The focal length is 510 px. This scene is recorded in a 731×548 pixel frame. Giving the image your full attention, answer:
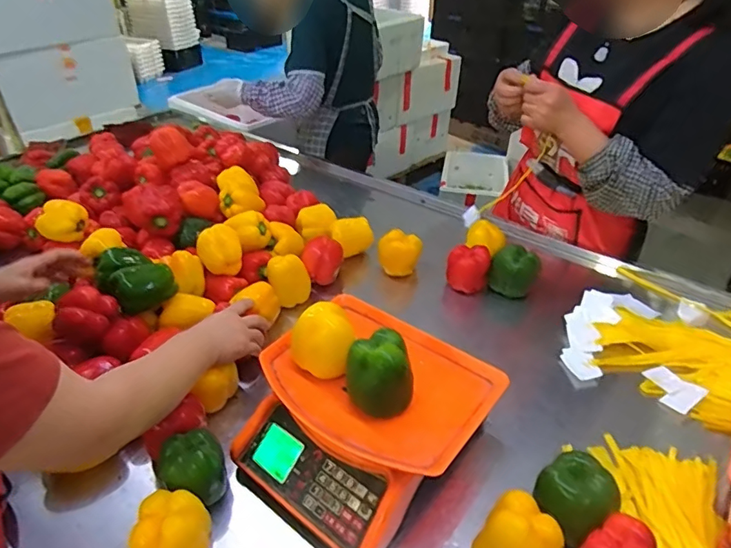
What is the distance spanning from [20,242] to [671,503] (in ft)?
4.451

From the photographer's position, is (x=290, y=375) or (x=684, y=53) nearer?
(x=290, y=375)

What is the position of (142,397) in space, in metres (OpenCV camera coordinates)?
(-0.250, 0.139, 0.555)

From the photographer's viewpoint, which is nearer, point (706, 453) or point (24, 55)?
point (706, 453)

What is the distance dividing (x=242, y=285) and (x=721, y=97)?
90.5 cm

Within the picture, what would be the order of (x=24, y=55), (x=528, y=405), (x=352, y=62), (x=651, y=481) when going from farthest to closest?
(x=24, y=55), (x=352, y=62), (x=528, y=405), (x=651, y=481)

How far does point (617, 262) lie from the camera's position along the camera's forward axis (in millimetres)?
1085

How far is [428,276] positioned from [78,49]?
1.866m

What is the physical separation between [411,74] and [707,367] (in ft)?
7.289

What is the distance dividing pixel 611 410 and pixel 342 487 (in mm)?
447

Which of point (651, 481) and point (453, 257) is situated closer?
point (651, 481)

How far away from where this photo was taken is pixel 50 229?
3.262 ft

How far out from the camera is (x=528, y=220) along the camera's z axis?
1189 millimetres

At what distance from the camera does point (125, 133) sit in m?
1.800

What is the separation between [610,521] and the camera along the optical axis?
546 mm

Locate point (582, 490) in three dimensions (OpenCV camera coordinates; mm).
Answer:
(246, 247, 589)

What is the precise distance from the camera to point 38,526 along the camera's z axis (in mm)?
659

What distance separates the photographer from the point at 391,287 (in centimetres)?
109.5

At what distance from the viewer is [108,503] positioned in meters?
0.697

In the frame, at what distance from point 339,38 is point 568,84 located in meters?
0.745

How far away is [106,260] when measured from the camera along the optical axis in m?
0.844

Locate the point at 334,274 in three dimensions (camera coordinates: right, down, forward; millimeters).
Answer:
(-64, 1, 1020)

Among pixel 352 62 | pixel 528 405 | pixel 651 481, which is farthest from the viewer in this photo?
pixel 352 62
